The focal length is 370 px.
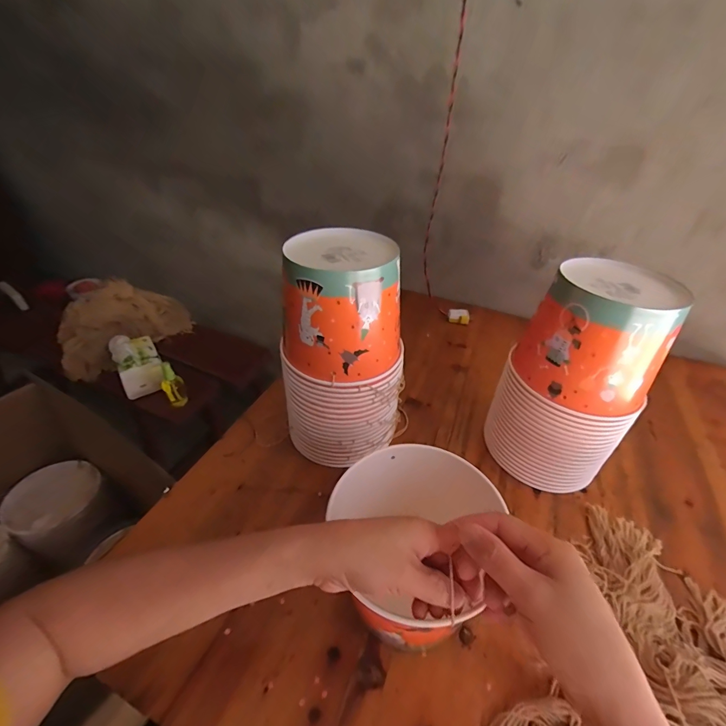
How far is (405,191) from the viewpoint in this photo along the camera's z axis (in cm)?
85.7

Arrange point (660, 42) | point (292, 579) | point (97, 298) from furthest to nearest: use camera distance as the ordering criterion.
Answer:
1. point (97, 298)
2. point (660, 42)
3. point (292, 579)

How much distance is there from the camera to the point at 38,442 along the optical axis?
0.73 meters

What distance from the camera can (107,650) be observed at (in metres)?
0.26

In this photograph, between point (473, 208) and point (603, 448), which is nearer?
point (603, 448)

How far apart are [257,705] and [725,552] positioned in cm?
56.0

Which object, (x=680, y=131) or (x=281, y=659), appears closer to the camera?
(x=281, y=659)

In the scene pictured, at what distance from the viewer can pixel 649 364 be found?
398 millimetres

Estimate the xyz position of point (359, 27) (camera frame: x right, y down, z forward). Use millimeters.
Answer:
(-7, -623, 681)

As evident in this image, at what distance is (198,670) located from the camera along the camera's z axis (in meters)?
0.35

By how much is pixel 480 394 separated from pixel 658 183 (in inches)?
18.95

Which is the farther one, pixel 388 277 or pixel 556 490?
pixel 556 490

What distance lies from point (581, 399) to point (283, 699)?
427 mm

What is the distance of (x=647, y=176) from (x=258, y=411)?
78.7 cm

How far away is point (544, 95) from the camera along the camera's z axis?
0.64 m

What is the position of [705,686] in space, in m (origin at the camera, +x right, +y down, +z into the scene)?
(0.292, 0.275, 0.313)

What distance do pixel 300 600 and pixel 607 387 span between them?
0.41 metres

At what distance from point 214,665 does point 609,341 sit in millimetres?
507

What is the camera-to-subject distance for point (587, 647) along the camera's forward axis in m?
0.20

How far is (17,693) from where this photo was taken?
239 mm

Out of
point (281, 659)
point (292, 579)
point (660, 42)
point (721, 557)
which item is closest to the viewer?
point (292, 579)

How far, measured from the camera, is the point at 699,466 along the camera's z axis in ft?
1.80

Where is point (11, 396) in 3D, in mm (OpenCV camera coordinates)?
(-626, 59, 653)
